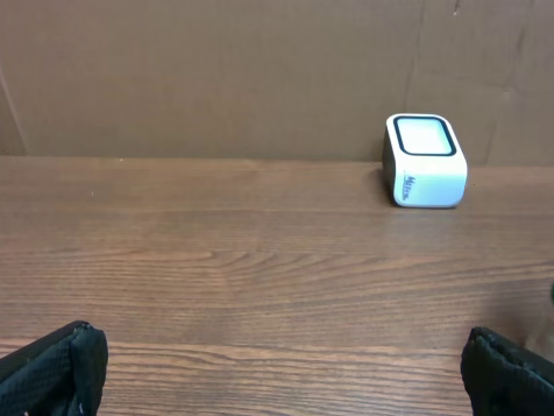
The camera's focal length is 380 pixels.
measured depth of the spot at (57, 395): 81 millimeters
deeper of the spot at (506, 73) and the spot at (405, 247): the spot at (506, 73)
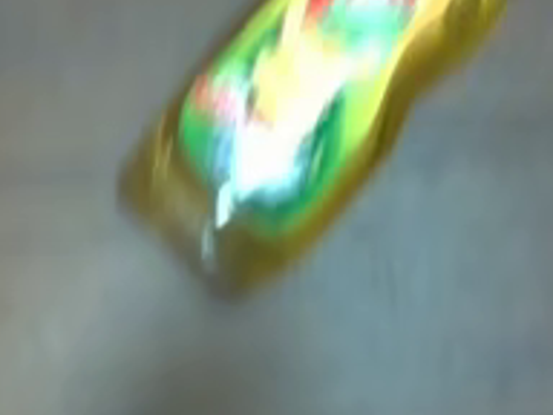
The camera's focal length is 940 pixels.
measured depth of the spot at (266, 171): 280 millimeters
deeper of the spot at (326, 73) and the spot at (436, 128): the spot at (436, 128)
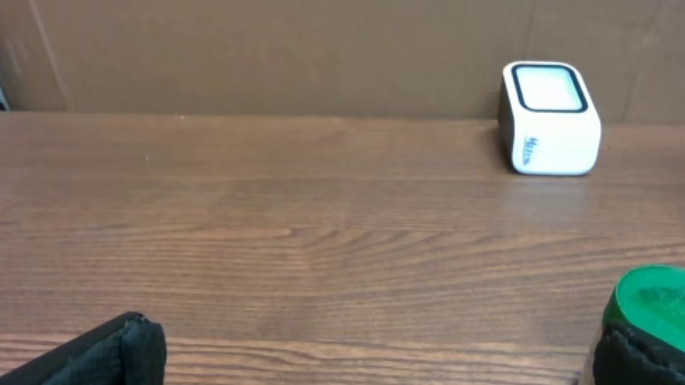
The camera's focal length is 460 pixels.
measured depth of the spot at (272, 179): 488 millimeters
deeper of the spot at (341, 178) and the spot at (440, 244): the spot at (341, 178)
